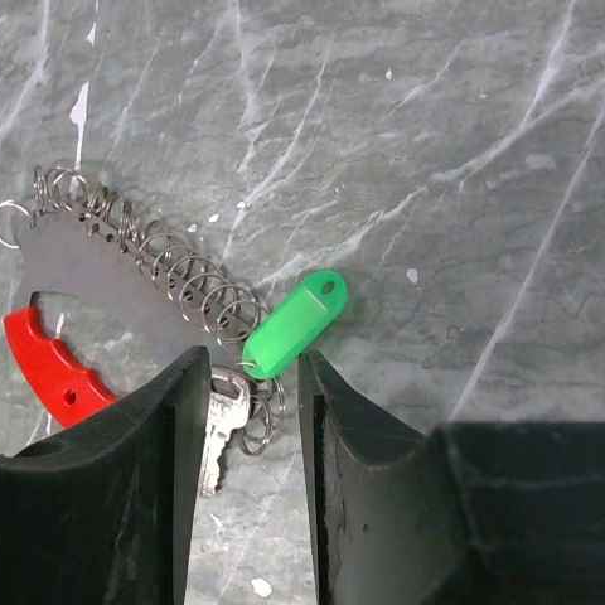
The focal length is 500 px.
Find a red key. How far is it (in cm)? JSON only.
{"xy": [48, 366], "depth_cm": 23.0}
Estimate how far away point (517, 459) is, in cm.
3.6
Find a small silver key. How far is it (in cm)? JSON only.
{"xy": [218, 435], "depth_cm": 19.4}
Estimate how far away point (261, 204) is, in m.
0.20
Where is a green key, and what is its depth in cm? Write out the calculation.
Location: (295, 323)
Opposite edges: (247, 373), (341, 276)
Apparent size = √((341 − 247)² + (373 − 276)²) = 135 px
Real size ≈ 4.9 cm
Distance from the camera = focal length × real size ÷ apparent size = 500 × 4.9 ÷ 135 = 18.1 cm
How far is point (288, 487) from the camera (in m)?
0.19
